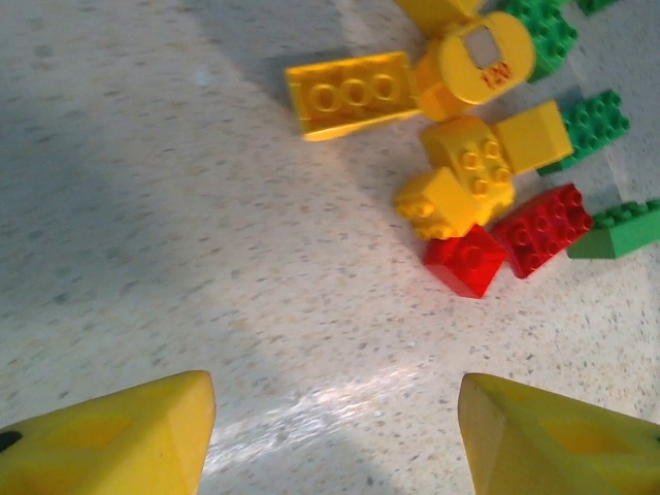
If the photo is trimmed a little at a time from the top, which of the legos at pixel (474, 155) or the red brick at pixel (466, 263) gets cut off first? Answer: The legos.
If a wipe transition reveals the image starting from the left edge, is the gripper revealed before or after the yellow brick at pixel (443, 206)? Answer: Before.
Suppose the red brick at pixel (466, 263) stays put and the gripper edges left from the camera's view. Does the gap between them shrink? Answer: No.
